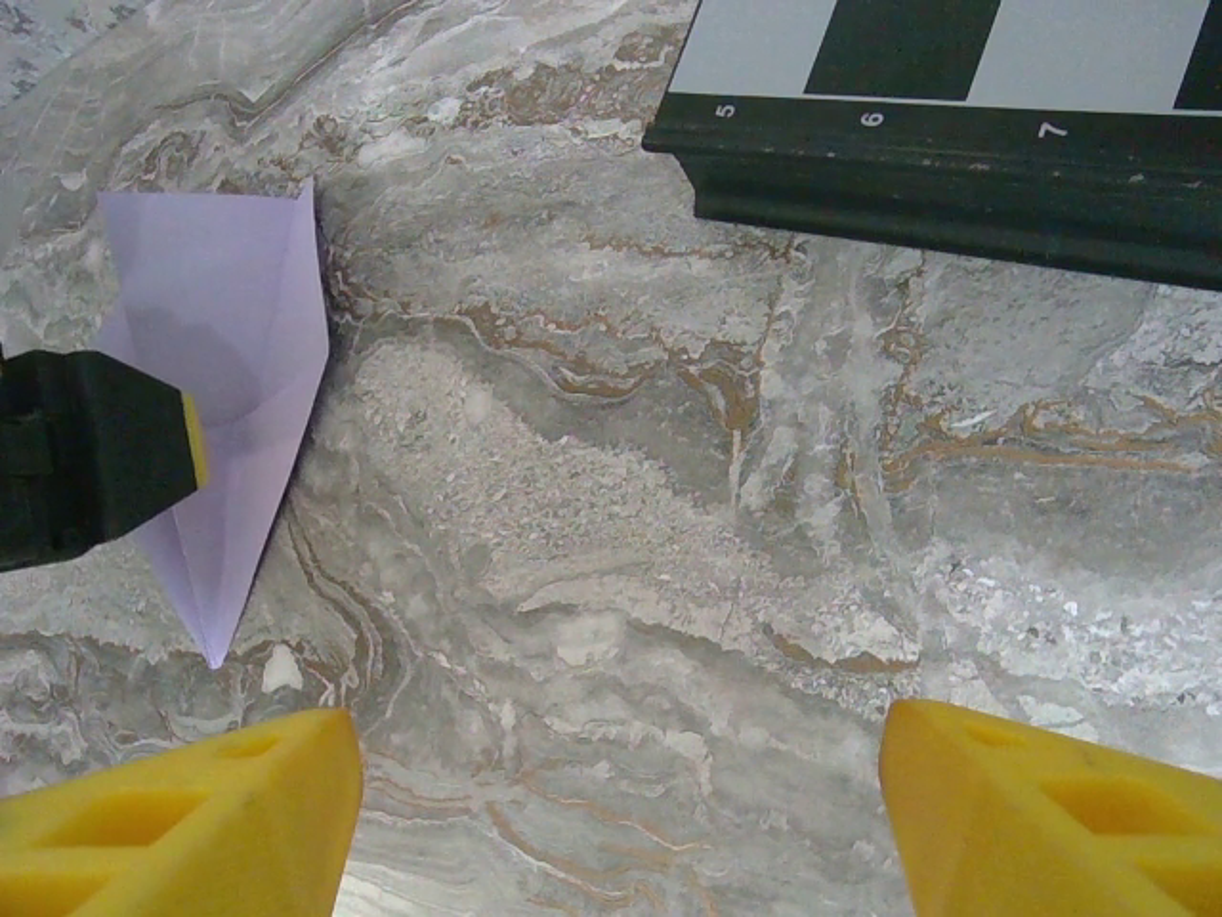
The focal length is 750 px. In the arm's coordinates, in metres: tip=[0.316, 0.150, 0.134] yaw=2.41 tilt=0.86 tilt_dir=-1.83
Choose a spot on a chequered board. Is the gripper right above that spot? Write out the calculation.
Chequered board: at (955, 115)
Spot straight below the gripper: (833, 709)
Error right in the image: about 0.052 m
Error up in the image: about 0.130 m
Image right, in the arm's axes = (cos(yaw), sin(yaw)) = (cos(2.41), sin(2.41)) = (-0.744, 0.668)
Image up, in the arm's axes = (-sin(yaw), cos(yaw)) = (-0.668, -0.744)
Move = error right * image right + error up * image up = 0.052 * (-0.744, 0.668) + 0.130 * (-0.668, -0.744) = (-0.126, -0.062) m
Goal = tip + move = (0.316, 0.150) + (-0.126, -0.062) = (0.190, 0.088) m
Distance to move = sqrt((-0.126)^2 + (-0.062)^2) = 0.140 m
Lined up (within 0.02 m)? 0.140 >= 0.02, so no
